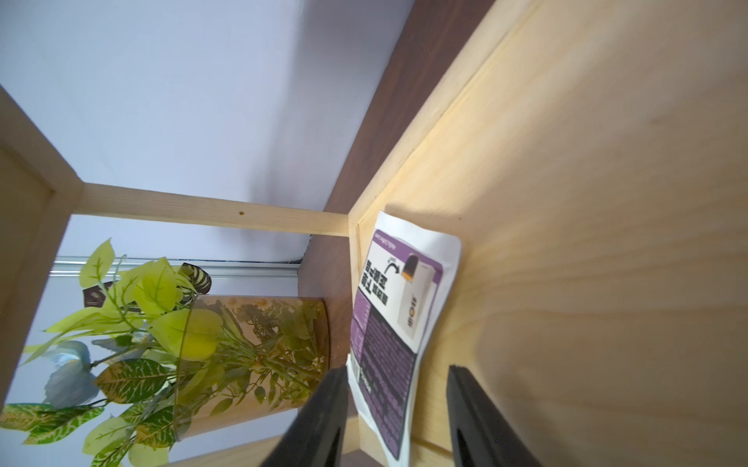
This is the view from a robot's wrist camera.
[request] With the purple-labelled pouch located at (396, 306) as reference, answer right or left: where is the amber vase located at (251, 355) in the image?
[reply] left
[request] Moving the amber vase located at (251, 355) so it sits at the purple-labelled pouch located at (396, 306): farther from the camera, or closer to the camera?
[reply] closer
